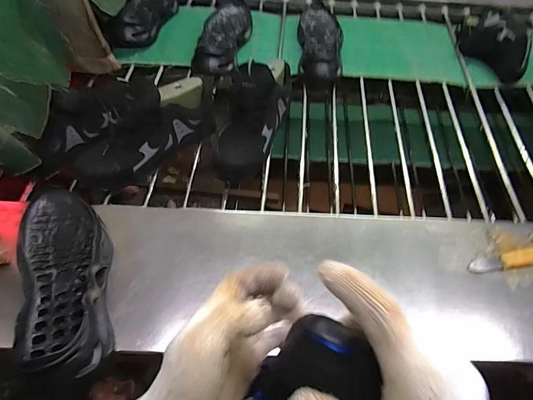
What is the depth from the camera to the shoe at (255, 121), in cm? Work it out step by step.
Opposite edges: (277, 60), (224, 181)
Actual size parallel to the image plane: about 25.1 cm
Apparent size = sqrt((277 - 224)^2 + (181 - 60)^2) = 132 px
Focal length: about 350 px
Distance from the camera = focal length * actual size / apparent size = 350 * 25.1 / 132 = 66.6 cm
